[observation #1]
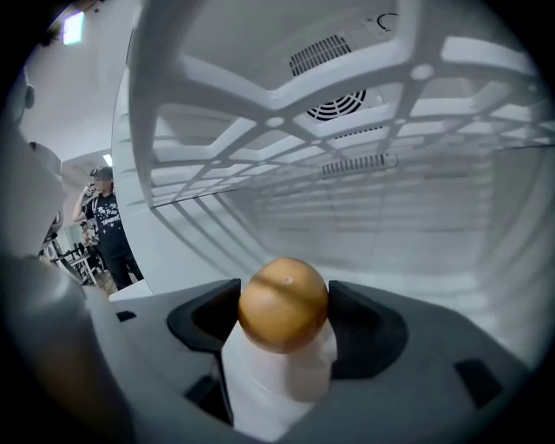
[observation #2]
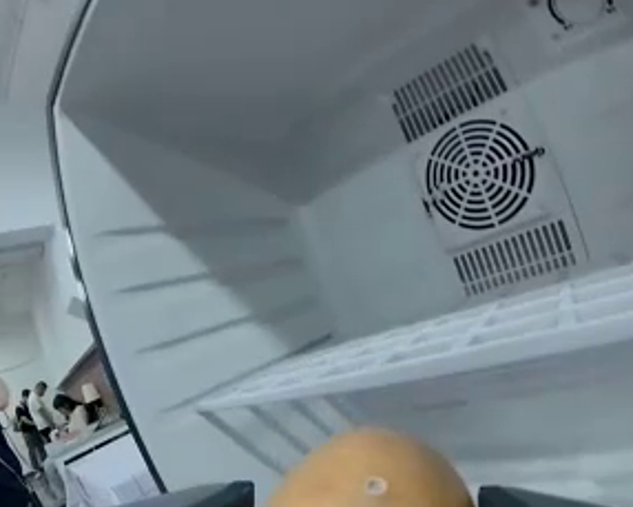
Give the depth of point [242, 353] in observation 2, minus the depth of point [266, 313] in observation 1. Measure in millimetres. 181 millimetres
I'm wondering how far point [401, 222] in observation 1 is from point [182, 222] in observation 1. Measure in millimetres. About 283 millimetres
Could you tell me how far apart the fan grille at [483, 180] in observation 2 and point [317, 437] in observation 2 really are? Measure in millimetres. About 250 millimetres
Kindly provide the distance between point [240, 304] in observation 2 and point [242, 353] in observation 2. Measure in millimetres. About 39 millimetres
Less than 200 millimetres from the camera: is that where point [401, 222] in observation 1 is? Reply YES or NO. YES
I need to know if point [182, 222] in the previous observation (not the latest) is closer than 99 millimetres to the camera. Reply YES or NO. NO
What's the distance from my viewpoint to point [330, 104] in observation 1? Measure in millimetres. About 122 millimetres
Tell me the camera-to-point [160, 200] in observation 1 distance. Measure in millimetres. About 112 millimetres
